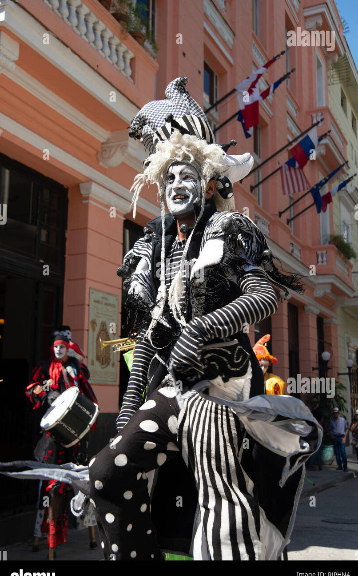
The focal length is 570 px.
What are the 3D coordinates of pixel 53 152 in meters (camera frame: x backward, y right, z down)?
(-7.13, -1.58, -1.70)

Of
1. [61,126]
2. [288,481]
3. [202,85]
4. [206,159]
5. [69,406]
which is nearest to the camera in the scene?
[288,481]

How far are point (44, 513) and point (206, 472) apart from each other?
3898mm

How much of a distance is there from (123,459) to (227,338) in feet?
2.04

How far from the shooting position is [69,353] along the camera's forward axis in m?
5.92

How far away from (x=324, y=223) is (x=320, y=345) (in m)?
4.94

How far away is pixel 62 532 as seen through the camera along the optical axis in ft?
17.0

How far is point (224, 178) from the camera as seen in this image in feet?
9.08

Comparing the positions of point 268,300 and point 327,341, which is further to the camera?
point 327,341

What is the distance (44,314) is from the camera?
7482 millimetres

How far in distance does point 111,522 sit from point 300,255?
17.5 m

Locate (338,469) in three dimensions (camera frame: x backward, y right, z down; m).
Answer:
(-15.16, 4.28, 4.86)

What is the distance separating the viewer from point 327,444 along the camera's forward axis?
55.1ft

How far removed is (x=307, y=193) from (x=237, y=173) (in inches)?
554

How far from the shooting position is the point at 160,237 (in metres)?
2.77

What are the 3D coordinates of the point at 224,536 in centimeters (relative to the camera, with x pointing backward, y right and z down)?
(-203, 16, 89)

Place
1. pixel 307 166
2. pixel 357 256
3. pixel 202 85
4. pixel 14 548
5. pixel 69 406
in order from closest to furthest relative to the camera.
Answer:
pixel 69 406 < pixel 14 548 < pixel 202 85 < pixel 307 166 < pixel 357 256

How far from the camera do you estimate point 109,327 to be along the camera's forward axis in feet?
26.1

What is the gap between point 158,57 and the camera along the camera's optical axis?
10.4 meters

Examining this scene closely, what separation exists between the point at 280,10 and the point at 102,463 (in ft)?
61.2

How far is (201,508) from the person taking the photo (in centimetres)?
216

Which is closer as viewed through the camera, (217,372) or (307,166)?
(217,372)

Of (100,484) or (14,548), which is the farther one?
(14,548)
